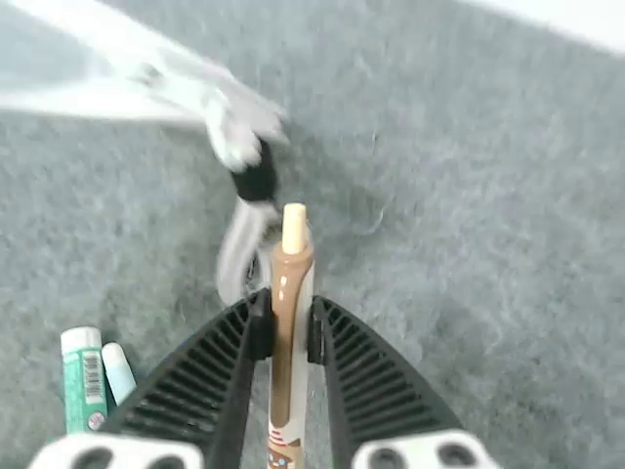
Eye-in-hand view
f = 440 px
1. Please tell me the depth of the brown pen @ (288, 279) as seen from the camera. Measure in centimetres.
It's 11.6 cm away.
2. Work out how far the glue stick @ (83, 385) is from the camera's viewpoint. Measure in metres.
0.235 m or so.
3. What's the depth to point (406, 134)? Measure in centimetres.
Depth: 33.2 cm.
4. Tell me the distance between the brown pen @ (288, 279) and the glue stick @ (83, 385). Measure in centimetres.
roughly 18.0 cm
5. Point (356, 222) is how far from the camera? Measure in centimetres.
29.6 cm from the camera.
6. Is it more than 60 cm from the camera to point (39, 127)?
No.
